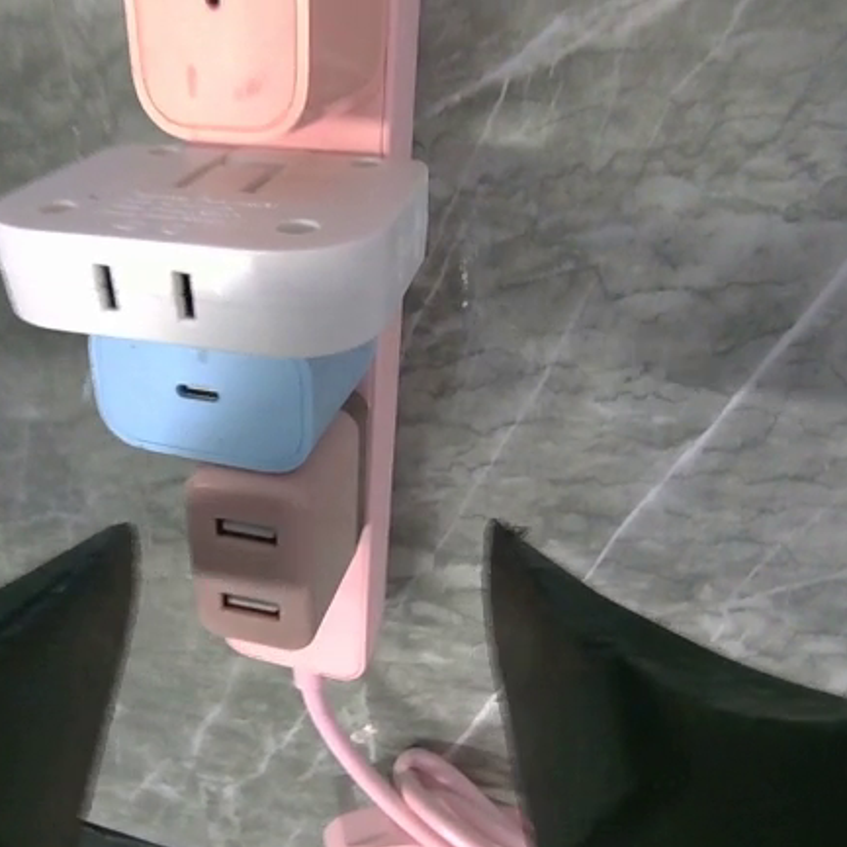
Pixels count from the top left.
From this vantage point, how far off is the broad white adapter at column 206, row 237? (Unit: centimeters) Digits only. 10.7
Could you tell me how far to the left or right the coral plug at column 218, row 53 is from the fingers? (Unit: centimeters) 1.1 to the left
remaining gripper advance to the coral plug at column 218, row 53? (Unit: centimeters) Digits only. 2.9
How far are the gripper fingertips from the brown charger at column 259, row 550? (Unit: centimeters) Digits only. 1.0
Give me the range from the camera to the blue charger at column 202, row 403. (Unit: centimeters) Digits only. 13.6
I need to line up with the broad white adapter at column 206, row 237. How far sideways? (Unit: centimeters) 1.3 to the left
